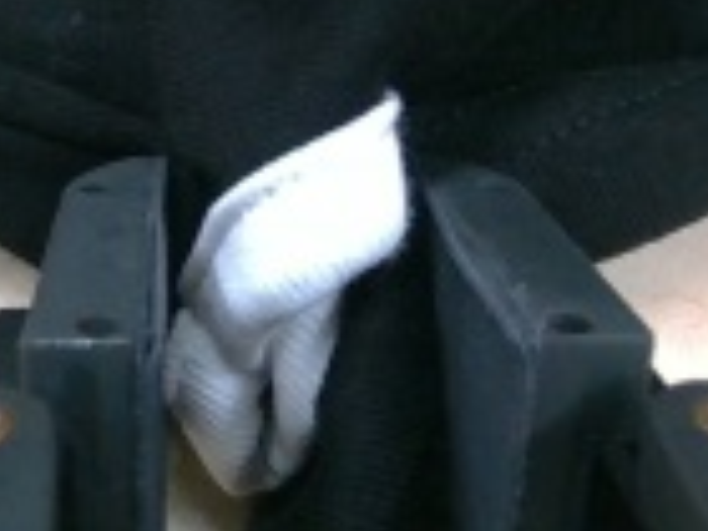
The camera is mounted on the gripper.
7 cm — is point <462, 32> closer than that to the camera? no
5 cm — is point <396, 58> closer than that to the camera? no
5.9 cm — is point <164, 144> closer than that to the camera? no
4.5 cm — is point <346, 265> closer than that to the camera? no
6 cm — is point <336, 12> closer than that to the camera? no
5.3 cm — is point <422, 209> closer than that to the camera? no
